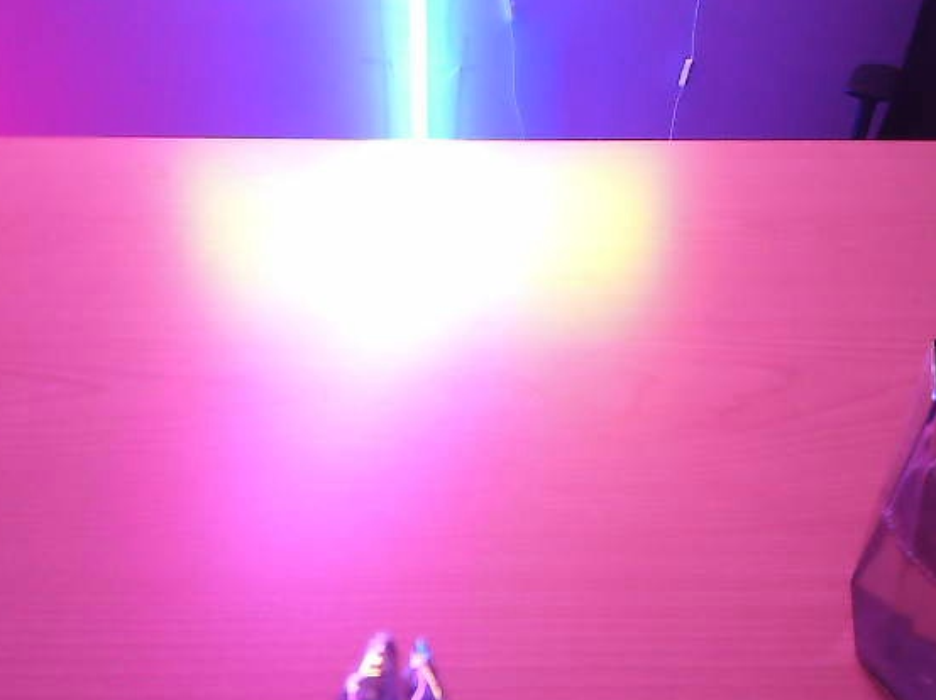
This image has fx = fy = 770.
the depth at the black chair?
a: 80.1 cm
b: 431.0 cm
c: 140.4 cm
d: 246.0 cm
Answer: c: 140.4 cm
